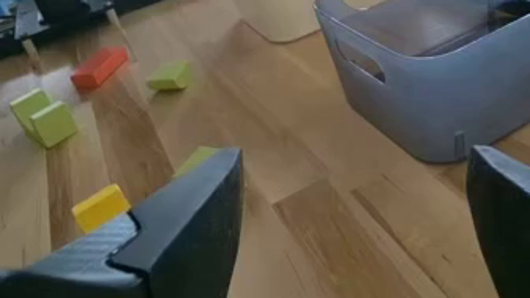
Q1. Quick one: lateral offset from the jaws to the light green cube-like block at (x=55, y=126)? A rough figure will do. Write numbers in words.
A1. Left by two hundred thirty millimetres

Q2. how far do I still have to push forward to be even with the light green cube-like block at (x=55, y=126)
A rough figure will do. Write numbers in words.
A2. Two hundred ninety-seven millimetres

